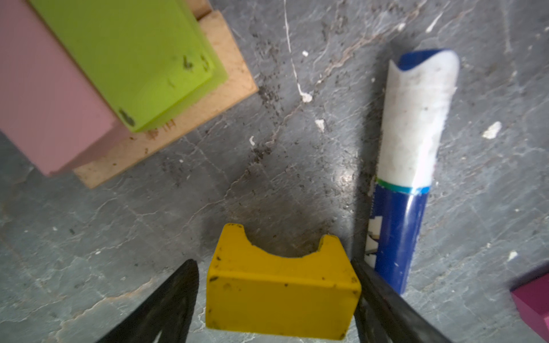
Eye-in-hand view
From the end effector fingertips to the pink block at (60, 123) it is 94 millimeters.
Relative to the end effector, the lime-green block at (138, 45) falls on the left.
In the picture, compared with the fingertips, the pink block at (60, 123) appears higher.
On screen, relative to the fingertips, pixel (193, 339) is lower.
